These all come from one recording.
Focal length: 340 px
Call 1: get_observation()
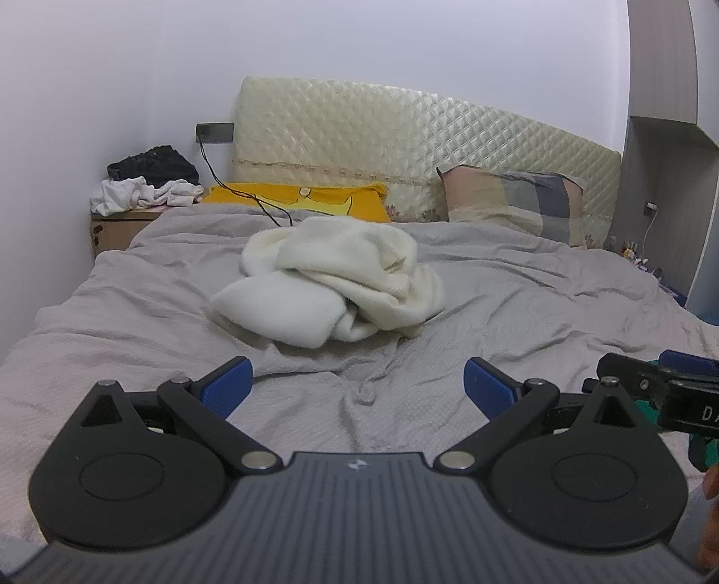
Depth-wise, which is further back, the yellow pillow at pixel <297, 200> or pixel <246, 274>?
The yellow pillow at pixel <297, 200>.
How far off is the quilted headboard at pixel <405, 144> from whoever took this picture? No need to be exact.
1276 millimeters.
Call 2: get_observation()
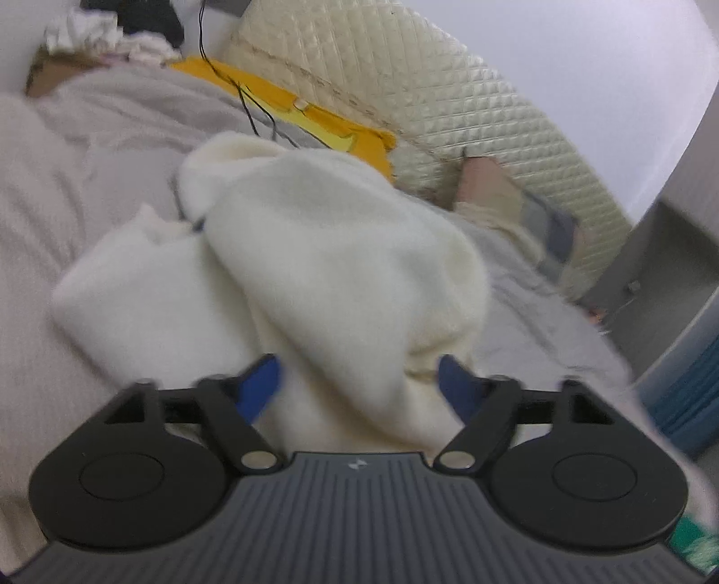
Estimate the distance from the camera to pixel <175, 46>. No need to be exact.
795 millimeters.
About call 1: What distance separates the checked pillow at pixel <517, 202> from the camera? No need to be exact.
1208 millimeters.
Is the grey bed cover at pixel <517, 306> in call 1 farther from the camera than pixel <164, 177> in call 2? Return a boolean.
True
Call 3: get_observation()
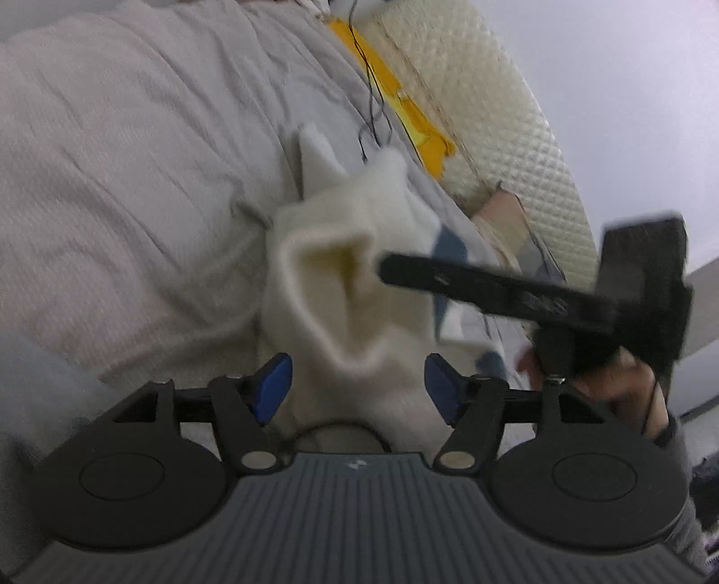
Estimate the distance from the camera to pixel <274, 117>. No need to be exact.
463 millimeters.
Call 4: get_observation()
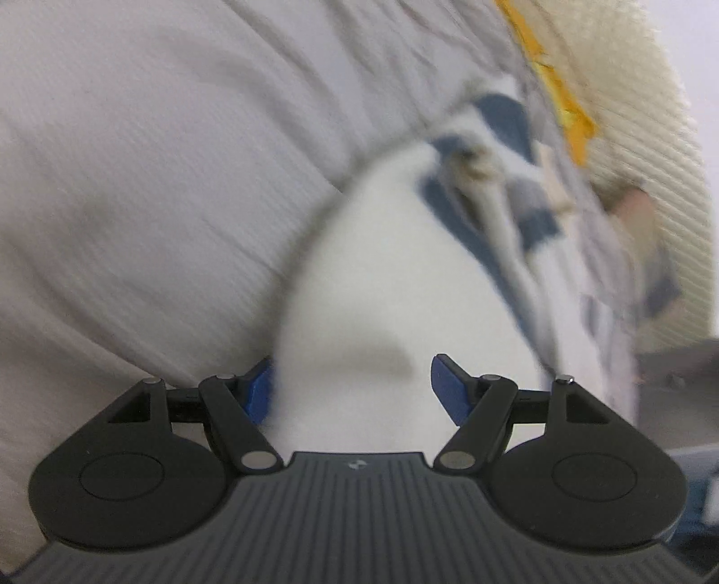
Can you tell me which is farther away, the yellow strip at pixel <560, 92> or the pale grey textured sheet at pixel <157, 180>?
The yellow strip.
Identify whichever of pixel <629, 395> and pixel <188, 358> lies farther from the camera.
Pixel <629, 395>.
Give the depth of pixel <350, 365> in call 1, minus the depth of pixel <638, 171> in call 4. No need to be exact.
-394 millimeters.
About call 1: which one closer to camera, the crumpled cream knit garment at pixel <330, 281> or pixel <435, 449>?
Pixel <435, 449>.
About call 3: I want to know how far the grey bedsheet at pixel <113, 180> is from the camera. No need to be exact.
213 millimeters.
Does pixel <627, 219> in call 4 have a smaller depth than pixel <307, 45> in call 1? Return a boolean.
True
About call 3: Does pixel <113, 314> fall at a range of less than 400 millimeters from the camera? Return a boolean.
True
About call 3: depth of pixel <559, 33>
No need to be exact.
912 millimeters.
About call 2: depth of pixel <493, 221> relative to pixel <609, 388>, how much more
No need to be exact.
253 millimeters.
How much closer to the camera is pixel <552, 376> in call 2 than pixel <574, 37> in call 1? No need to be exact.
592 millimeters.
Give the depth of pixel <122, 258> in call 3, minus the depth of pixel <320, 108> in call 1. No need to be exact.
-1004 millimeters.
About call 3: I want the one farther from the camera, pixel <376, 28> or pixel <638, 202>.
Pixel <638, 202>.
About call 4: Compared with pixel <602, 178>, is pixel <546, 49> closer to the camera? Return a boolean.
True
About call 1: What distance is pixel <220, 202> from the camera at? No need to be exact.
1035 millimeters.
